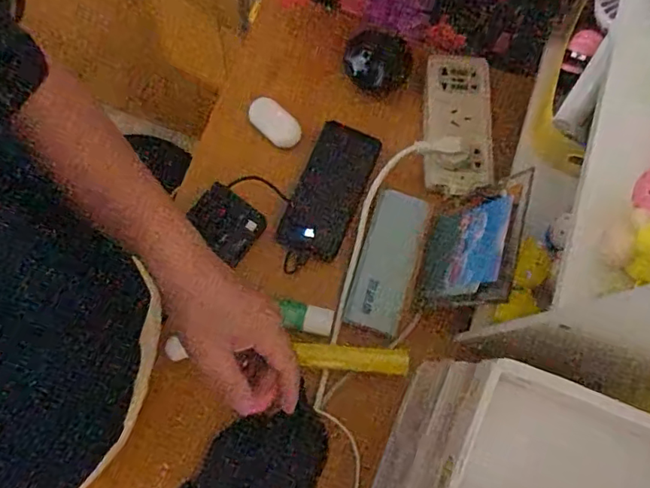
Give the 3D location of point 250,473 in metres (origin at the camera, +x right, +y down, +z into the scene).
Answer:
(-0.075, 0.233, 0.547)

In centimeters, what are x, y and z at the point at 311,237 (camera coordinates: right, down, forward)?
(-1.6, -0.7, 60.7)

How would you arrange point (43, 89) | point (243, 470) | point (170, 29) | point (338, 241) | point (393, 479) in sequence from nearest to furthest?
point (43, 89)
point (393, 479)
point (243, 470)
point (338, 241)
point (170, 29)

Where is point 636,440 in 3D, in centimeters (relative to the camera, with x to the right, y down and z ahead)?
(21.8, 13.8, 37.8)

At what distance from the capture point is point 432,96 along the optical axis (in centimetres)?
65.2

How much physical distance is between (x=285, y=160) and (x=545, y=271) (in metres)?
0.31

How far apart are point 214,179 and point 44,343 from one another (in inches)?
10.06

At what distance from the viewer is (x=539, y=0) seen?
0.59m

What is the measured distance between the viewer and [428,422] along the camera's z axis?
0.46 meters

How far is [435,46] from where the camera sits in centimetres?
68.4

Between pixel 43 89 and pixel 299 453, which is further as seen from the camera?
pixel 299 453

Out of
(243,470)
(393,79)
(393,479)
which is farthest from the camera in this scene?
(393,79)

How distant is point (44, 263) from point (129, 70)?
0.65 m

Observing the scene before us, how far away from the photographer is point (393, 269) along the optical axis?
59.3 centimetres

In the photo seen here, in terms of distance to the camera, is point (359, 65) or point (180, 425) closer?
point (180, 425)

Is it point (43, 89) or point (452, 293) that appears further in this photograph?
point (452, 293)

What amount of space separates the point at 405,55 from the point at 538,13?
0.15 metres

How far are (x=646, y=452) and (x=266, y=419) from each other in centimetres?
34.2

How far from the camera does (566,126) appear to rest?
1.743 ft

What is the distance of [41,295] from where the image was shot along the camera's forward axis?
415 mm

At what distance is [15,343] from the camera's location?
15.93 inches

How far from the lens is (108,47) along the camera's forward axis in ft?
3.09

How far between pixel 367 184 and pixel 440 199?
0.09 meters
